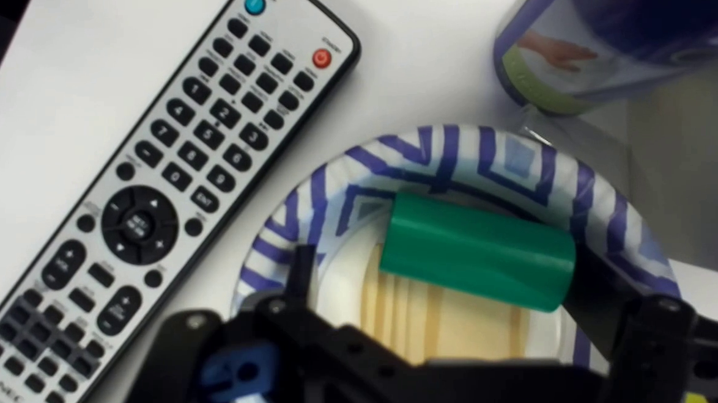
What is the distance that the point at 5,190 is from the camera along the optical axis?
19.0 centimetres

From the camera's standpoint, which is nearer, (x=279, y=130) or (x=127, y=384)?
(x=279, y=130)

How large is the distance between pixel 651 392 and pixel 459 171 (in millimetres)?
87

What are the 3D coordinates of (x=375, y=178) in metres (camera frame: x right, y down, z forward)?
(0.006, -0.008, 0.153)

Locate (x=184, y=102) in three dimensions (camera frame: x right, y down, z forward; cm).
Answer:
(-6.4, -3.6, 16.5)

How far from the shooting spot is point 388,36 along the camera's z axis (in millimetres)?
182

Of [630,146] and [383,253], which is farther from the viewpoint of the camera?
[630,146]

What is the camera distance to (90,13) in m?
0.186

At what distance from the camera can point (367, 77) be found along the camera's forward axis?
18.2 centimetres

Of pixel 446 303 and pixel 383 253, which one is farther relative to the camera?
pixel 446 303

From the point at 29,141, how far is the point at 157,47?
0.068 metres

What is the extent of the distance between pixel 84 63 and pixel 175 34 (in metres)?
0.041

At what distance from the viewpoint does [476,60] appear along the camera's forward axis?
0.180 m

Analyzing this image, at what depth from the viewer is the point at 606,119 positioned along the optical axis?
7.08 inches

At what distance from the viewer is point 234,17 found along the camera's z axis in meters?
0.164

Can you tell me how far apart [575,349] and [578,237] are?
0.050m

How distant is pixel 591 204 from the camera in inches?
5.69

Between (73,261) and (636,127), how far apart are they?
0.725 ft

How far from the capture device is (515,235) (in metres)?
0.150

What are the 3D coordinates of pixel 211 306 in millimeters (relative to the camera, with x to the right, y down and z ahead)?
(-62, 44, 187)

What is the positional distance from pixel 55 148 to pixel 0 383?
0.095m
